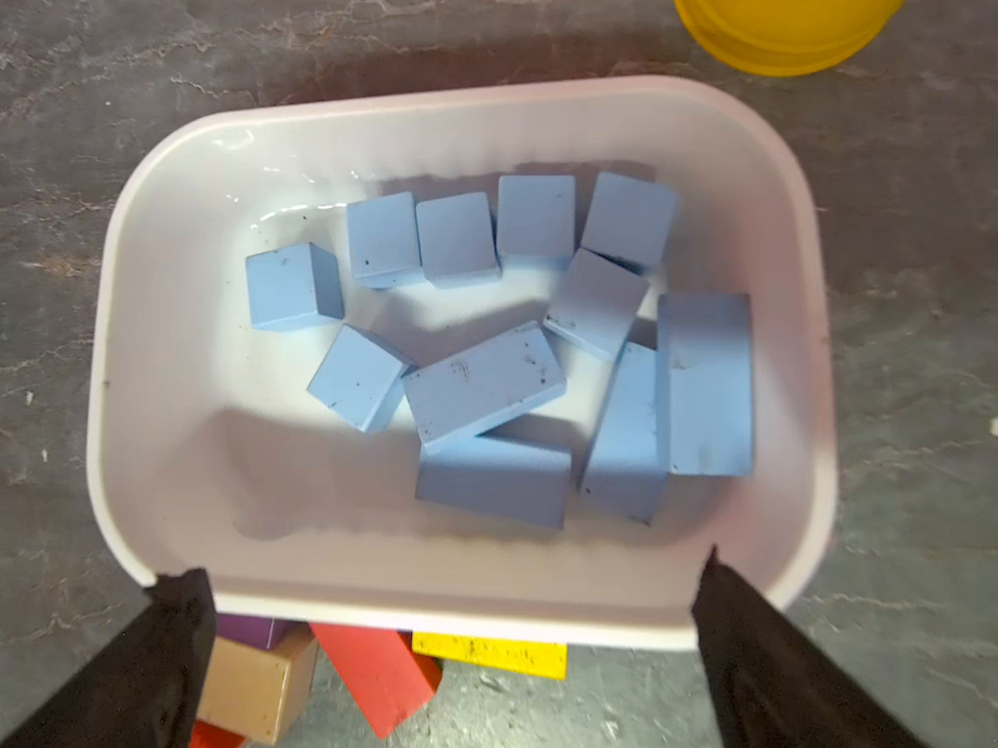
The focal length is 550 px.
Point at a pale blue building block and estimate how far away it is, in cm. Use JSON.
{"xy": [358, 382], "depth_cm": 21.6}
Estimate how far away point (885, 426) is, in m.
0.21
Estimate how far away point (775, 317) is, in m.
0.18
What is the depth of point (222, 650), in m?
0.21
